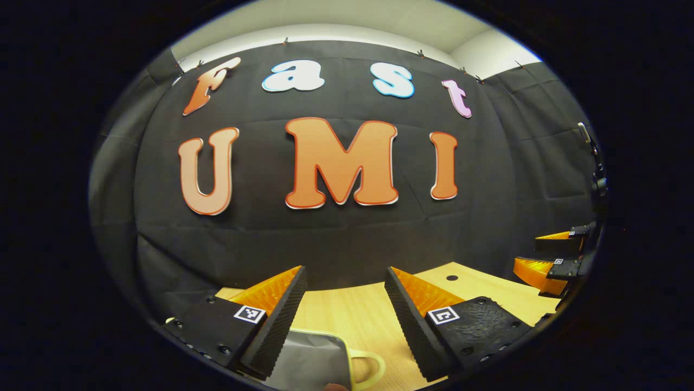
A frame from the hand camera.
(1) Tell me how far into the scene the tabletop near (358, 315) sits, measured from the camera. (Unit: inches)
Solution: 16.5 in.
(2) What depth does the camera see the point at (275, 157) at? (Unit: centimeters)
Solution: 49.4 cm.
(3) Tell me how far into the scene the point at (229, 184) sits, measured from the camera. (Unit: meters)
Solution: 0.462 m.
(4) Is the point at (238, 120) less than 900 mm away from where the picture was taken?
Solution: Yes.
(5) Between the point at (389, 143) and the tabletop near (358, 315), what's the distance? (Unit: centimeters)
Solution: 65.1 cm.
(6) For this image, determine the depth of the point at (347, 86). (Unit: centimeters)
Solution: 51.8 cm.
